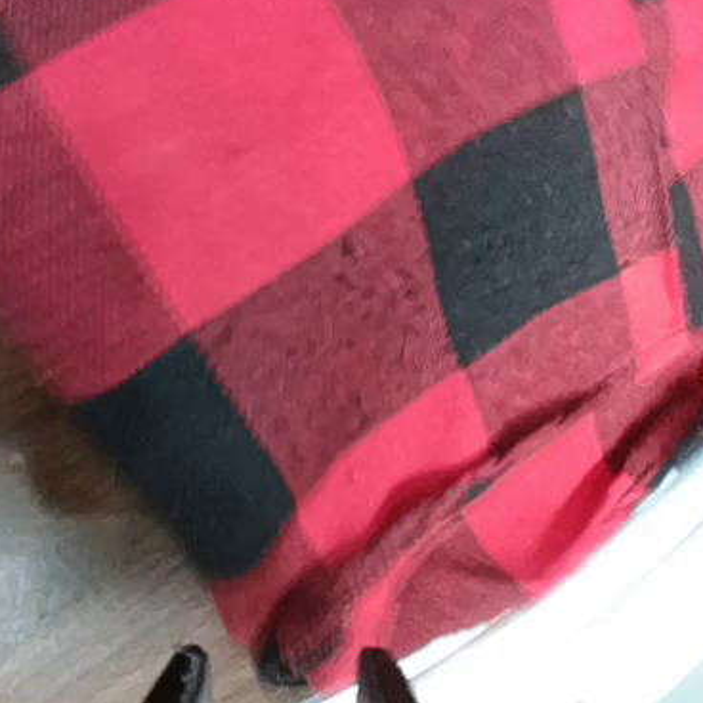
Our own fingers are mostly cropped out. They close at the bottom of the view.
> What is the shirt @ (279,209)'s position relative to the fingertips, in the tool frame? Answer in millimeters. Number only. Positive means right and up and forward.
[-1, +66, +32]
